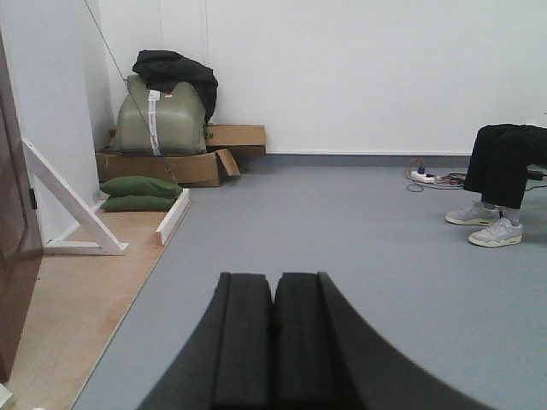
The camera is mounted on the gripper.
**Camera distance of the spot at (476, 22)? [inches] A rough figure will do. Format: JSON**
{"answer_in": 121}

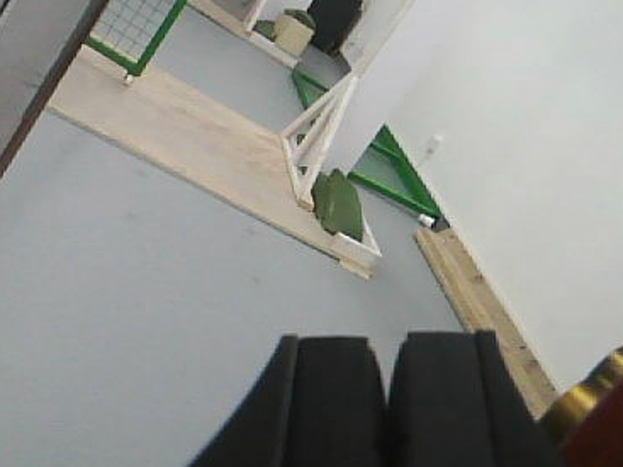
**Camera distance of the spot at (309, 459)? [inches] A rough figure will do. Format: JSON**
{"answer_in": 4}

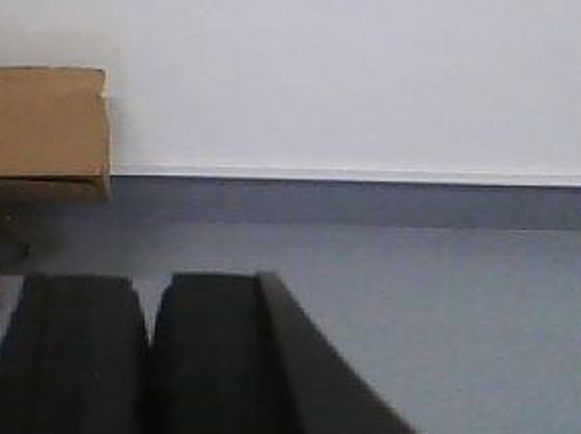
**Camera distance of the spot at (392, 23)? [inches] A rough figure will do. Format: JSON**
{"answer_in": 76}

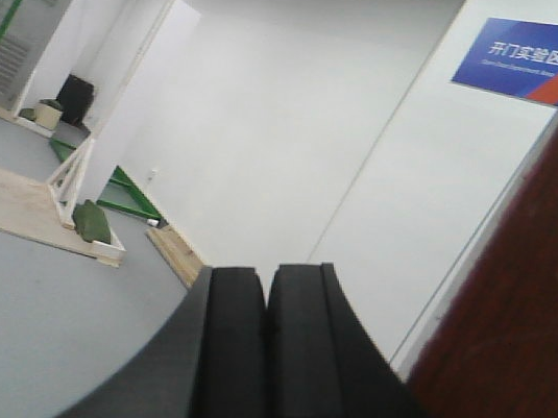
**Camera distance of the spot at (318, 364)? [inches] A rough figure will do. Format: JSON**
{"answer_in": 4}

